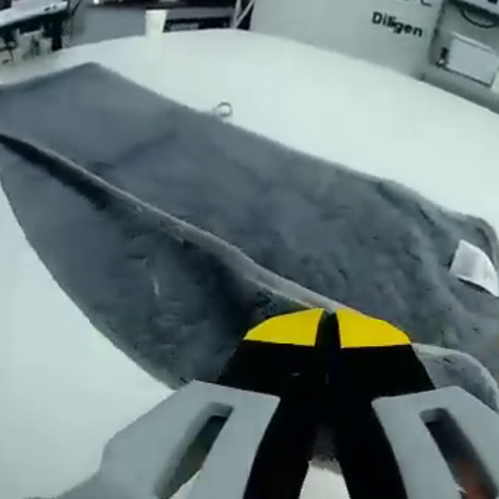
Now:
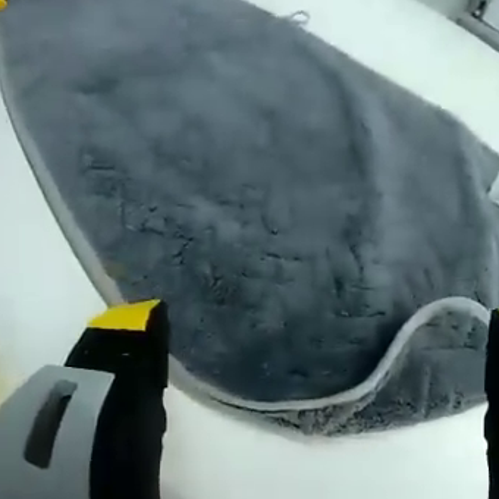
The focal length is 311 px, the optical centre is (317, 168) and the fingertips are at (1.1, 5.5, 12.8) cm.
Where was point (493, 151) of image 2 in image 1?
[451, 214]
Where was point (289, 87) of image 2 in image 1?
[208, 181]
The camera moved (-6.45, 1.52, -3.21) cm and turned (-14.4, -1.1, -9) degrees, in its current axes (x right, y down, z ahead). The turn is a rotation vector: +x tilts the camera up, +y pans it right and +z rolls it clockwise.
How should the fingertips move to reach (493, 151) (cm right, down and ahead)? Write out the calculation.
Match in image 1: (451, 214)
Lens distortion: too large to triangulate
Depth by eye: about 30.3 cm
Right of the camera: about 19.4 cm
Down from the camera: about -1.8 cm
Offset = (right, down, depth) - fingertips = (19.4, -1.8, 30.3) - (1.1, 5.5, 12.8) = (18.3, -7.3, 17.5) cm
Is that point where the fingertips would close? no
